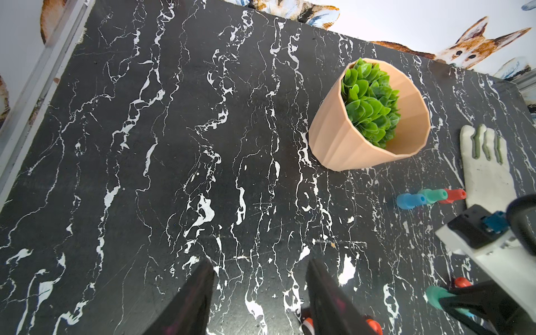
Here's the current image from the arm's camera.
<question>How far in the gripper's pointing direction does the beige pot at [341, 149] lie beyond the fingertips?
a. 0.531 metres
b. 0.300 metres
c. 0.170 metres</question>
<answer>c</answer>
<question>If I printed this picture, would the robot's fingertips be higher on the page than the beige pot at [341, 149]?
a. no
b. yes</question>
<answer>a</answer>
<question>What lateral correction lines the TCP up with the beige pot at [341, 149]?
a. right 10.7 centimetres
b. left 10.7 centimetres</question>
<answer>a</answer>
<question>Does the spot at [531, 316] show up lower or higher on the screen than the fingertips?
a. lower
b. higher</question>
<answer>a</answer>
